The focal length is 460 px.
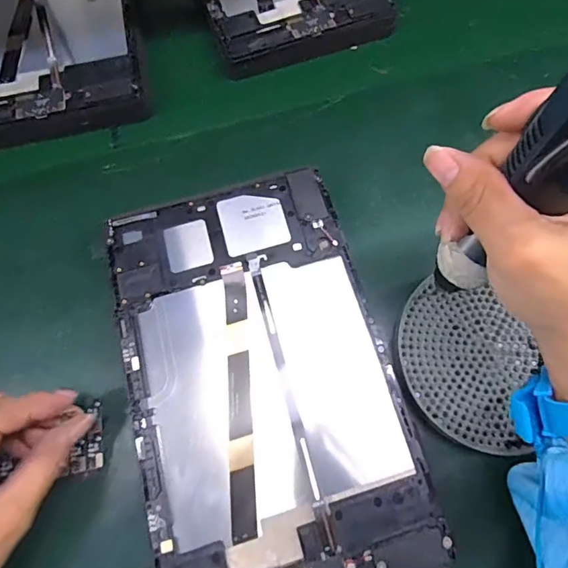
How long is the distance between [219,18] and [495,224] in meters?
0.294

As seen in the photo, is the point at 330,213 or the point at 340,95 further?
the point at 340,95

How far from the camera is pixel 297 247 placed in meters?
0.299

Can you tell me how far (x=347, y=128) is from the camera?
1.136ft

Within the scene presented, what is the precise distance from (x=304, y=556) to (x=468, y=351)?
0.491ft

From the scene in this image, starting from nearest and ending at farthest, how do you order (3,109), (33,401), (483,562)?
(33,401)
(483,562)
(3,109)

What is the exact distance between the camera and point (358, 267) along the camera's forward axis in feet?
1.028

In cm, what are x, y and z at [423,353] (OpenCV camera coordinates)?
(8.9, 4.3, 29.9)

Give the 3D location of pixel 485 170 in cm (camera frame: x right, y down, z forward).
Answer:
(8.2, -4.6, 18.2)

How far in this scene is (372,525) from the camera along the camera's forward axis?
10.14 inches

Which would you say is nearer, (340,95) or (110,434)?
(110,434)

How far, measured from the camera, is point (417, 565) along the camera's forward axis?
0.825 feet

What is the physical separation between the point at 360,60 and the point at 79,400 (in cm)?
33.1

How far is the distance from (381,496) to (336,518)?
0.087 ft

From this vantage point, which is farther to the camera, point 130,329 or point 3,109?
point 3,109

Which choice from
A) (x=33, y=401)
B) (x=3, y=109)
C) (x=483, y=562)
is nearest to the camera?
(x=33, y=401)

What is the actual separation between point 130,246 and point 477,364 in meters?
0.232

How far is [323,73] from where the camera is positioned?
0.370 m

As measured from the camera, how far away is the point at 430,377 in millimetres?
295

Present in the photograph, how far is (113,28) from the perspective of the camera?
0.357 m

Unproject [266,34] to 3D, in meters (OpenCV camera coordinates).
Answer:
(-0.014, -0.199, 0.351)

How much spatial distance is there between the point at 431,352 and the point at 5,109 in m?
0.347

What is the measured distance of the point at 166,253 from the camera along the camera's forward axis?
0.986 feet
